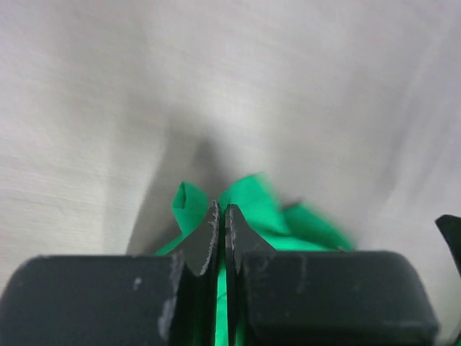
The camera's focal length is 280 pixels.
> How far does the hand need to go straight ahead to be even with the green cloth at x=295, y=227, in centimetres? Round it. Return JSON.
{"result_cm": 6}
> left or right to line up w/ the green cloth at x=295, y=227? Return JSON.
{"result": "right"}
